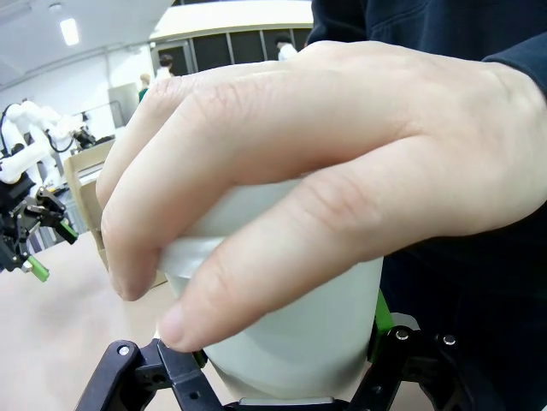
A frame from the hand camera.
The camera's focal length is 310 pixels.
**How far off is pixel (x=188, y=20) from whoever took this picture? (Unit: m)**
Approx. 5.322 metres.

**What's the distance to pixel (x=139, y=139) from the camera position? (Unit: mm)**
Approx. 85 millimetres.

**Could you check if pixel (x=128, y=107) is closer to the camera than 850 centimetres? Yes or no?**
Yes.

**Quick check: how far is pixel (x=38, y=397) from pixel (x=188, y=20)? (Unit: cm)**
Approx. 669.4 centimetres.

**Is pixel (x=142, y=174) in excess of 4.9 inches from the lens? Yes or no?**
No.

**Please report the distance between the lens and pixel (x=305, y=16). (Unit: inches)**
Approx. 256.0 inches.

